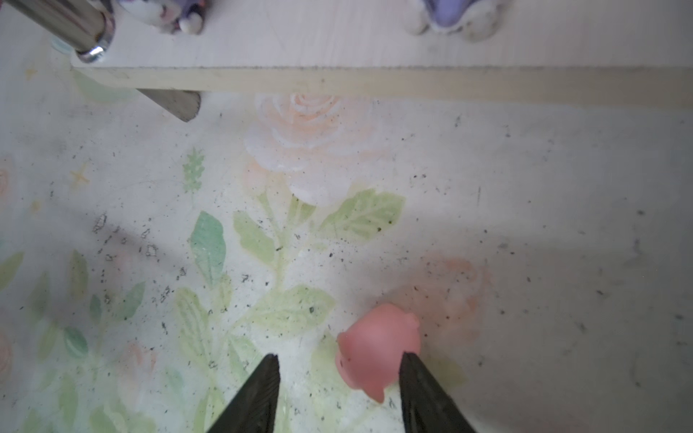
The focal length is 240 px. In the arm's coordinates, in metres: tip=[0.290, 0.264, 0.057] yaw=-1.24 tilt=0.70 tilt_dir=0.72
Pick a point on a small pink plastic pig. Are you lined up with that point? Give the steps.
Small pink plastic pig: at (374, 343)
Where the gripper would land if lowered vertically: (351, 350)
Gap right in the image ≈ 0.010 m
Gap up in the image ≈ 0.003 m
Image right, in the arm's axes = (cos(yaw), sin(yaw)) = (cos(-1.24), sin(-1.24)) = (0.325, -0.946)
Image up, in the arm's axes = (-sin(yaw), cos(yaw)) = (0.946, 0.325)
Move = gap right × image right + gap up × image up = 0.010 × (0.325, -0.946) + 0.003 × (0.946, 0.325) = (0.006, -0.008) m
Target = tip + move = (0.290, 0.264) + (0.006, -0.008) = (0.296, 0.256) m
Distance to move = √(0.006² + (-0.008)²) = 0.010 m
Lined up (within 0.02 m)? 0.010 < 0.02, so yes
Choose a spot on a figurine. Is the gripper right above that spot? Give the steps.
Figurine: at (171, 15)
Where the gripper would land if lowered vertically: (351, 350)
Gap right in the image ≈ -0.065 m
Gap up in the image ≈ 0.139 m
Image right, in the arm's axes = (cos(yaw), sin(yaw)) = (cos(-1.24), sin(-1.24)) = (0.325, -0.946)
Image up, in the arm's axes = (-sin(yaw), cos(yaw)) = (0.946, 0.325)
Move = gap right × image right + gap up × image up = -0.065 × (0.325, -0.946) + 0.139 × (0.946, 0.325) = (0.110, 0.107) m
Target = tip + move = (0.290, 0.264) + (0.110, 0.107) = (0.400, 0.371) m
Distance to move = √(0.110² + 0.107²) = 0.153 m
Lined up (within 0.02 m)? 0.153 ≥ 0.02, so no
